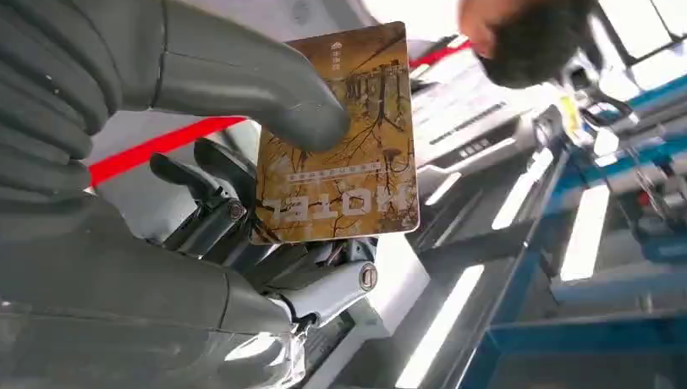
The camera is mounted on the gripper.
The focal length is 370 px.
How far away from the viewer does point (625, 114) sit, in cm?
The camera is 178.1 cm from point (625, 114).

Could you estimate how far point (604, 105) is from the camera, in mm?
1833 mm.

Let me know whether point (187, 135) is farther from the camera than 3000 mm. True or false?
False

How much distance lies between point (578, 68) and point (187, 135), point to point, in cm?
It comes to 163.1 cm.

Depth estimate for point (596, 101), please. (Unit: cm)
About 183.3 cm from the camera.

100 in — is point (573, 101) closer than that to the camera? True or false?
True

